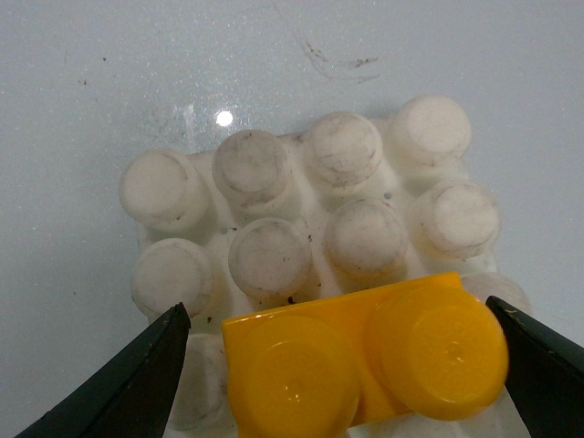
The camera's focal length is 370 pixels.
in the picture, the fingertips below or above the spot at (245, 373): above
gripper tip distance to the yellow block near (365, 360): 2 cm
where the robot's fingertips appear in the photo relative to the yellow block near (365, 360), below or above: above
